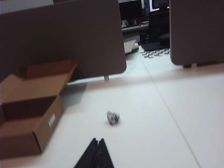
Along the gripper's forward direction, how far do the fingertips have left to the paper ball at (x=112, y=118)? approximately 25.4 cm
